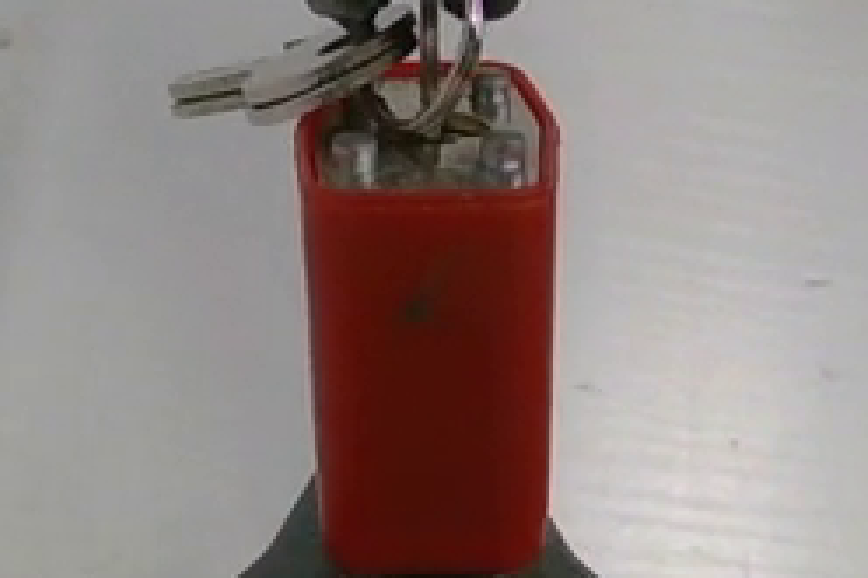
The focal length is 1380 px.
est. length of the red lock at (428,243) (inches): 1.2
